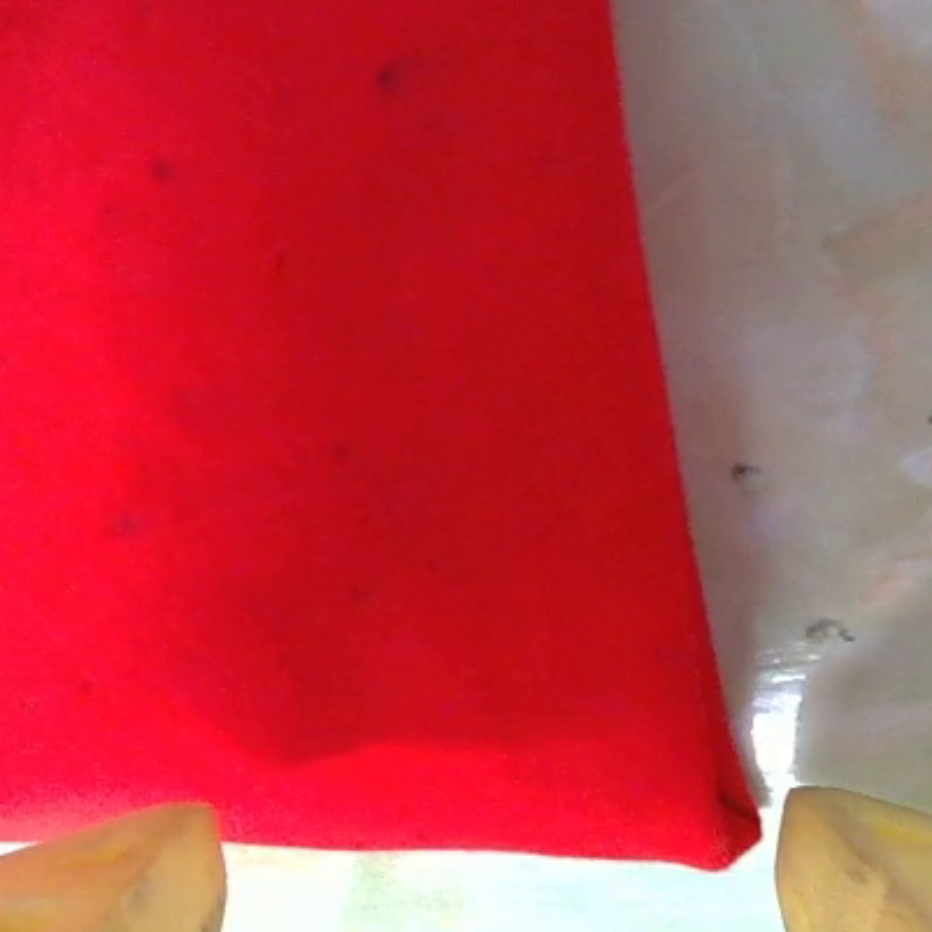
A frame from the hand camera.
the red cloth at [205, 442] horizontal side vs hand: left
